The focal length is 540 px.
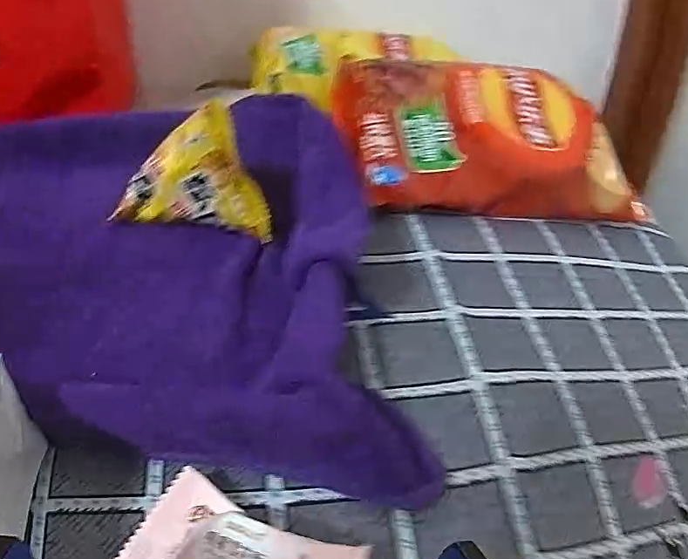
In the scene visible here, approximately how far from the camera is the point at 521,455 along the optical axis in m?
0.19

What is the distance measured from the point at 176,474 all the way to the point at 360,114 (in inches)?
8.29

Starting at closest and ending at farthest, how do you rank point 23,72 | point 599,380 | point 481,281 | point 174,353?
point 174,353 < point 599,380 < point 481,281 < point 23,72

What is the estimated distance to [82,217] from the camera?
0.27m

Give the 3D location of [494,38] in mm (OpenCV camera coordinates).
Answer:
(150, -232, 463)

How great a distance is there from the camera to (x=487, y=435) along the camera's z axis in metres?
0.20

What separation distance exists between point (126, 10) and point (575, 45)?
1.349 ft

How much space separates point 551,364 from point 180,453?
0.16m

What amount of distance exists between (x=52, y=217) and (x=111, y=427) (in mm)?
164

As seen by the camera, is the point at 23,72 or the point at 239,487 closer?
the point at 239,487

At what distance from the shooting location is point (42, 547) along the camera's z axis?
143mm

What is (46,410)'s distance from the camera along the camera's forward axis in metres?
0.15

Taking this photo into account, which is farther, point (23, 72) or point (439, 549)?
point (23, 72)

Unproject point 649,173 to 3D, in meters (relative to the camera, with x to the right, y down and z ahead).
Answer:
(0.332, -0.130, 0.509)

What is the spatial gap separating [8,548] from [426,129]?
0.28 metres

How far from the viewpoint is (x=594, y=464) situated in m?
0.19

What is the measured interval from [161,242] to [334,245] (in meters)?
0.10

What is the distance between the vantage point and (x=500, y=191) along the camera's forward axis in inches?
11.61

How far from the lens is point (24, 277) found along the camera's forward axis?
23.4 centimetres

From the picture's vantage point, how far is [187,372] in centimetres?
20.0

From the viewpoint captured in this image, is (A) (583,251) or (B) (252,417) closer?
(B) (252,417)

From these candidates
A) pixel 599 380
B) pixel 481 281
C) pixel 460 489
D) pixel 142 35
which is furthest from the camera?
pixel 142 35

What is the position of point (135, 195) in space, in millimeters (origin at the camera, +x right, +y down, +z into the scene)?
(-102, -45, 256)
